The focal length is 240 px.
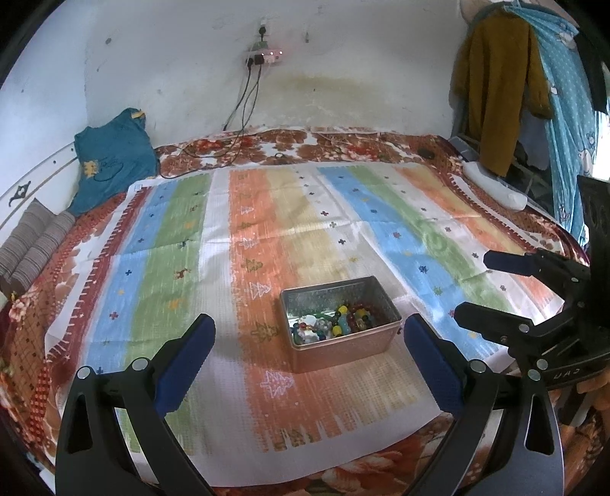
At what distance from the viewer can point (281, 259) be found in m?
0.448

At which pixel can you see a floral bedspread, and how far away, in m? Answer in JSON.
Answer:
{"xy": [343, 143], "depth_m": 1.001}

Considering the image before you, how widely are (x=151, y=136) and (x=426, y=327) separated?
1.305 meters

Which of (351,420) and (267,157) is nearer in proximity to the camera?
(351,420)

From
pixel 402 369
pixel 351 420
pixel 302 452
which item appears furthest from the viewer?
pixel 402 369

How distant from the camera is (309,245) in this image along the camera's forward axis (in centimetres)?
48.5

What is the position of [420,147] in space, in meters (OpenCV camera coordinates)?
(0.600, -0.559, 1.069)

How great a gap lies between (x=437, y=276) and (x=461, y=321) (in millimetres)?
355

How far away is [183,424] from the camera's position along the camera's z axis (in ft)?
0.622

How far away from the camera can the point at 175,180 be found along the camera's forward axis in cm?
71.2

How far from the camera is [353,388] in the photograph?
253 mm

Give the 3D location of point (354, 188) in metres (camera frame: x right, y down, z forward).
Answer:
(0.144, -0.198, 0.711)

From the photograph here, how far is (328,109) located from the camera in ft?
3.345

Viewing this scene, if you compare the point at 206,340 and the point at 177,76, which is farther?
the point at 177,76

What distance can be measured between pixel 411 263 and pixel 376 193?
1.034 ft

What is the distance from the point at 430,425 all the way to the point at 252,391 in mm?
225

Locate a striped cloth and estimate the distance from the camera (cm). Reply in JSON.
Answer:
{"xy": [266, 237], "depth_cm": 49.7}

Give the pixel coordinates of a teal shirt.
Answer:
(110, 160)

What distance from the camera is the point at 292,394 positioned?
0.815 ft

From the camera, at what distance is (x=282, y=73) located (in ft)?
2.798

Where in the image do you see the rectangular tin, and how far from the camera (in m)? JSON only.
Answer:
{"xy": [341, 322], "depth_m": 0.337}
